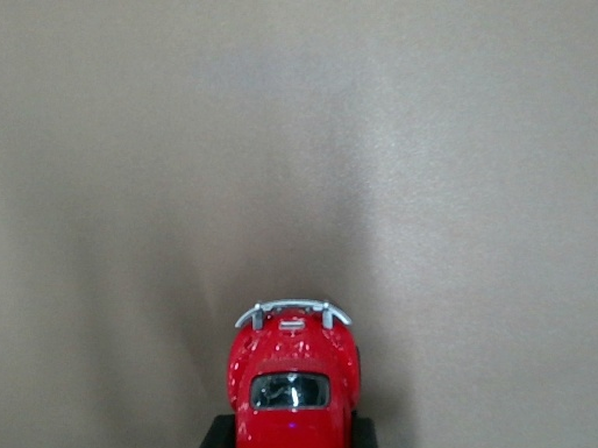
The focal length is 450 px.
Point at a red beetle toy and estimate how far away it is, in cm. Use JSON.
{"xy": [293, 367], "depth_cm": 14.4}
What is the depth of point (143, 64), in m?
0.152
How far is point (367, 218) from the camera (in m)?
0.161
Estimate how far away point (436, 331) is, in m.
0.166
